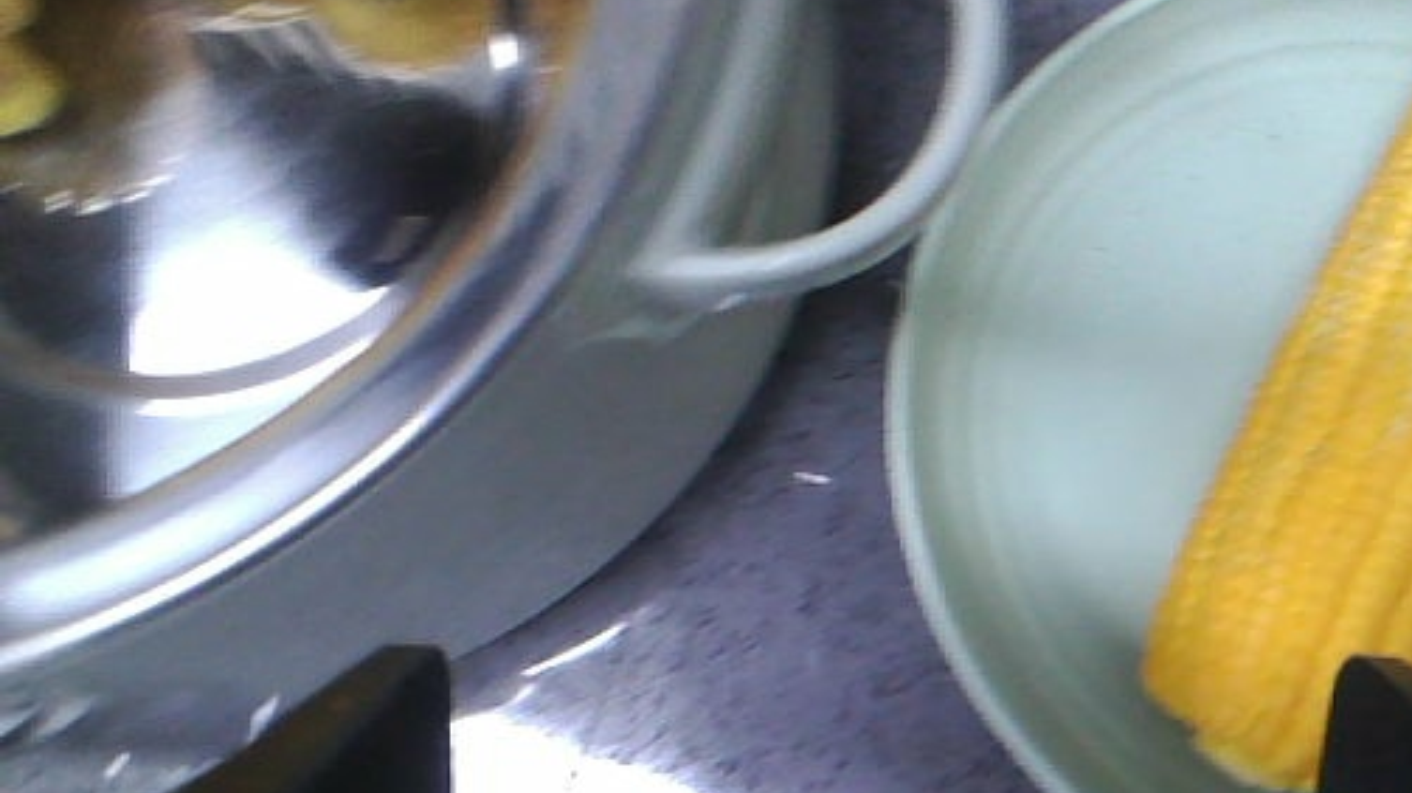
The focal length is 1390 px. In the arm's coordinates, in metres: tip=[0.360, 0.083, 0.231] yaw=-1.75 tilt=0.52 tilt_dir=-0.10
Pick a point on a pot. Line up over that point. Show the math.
Pot: pixel (428, 456)
Where the gripper would land: (925, 672)
Offset right in the image ≈ -0.060 m
Offset up in the image ≈ 0.031 m
Image right, in the arm's axes = (cos(yaw), sin(yaw)) = (cos(-1.75), sin(-1.75)) = (-0.178, -0.984)
Image up, in the arm's axes = (-sin(yaw), cos(yaw)) = (0.984, -0.178)
Move = offset right · image right + offset up · image up = -0.060 · (-0.178, -0.984) + 0.031 · (0.984, -0.178) = (0.041, 0.054) m
Goal = tip + move = (0.360, 0.083) + (0.041, 0.054) = (0.401, 0.137) m
Length of the move = √(0.041² + 0.054²) = 0.068 m
Lined up to begin with (within 0.02 m)? 0.068 ≥ 0.02, so no
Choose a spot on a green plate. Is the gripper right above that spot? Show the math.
Green plate: pixel (1120, 251)
Where the gripper would land: (925, 672)
Offset right in the image ≈ 0.040 m
Offset up in the image ≈ 0.089 m
Image right, in the arm's axes = (cos(yaw), sin(yaw)) = (cos(-1.75), sin(-1.75)) = (-0.178, -0.984)
Image up, in the arm's axes = (-sin(yaw), cos(yaw)) = (0.984, -0.178)
Move = offset right · image right + offset up · image up = 0.040 · (-0.178, -0.984) + 0.089 · (0.984, -0.178) = (0.080, -0.055) m
Goal = tip + move = (0.360, 0.083) + (0.080, -0.055) = (0.440, 0.028) m
Length of the move = √(0.080² + (-0.055)²) = 0.097 m
Lined up (within 0.02 m)? 0.097 ≥ 0.02, so no
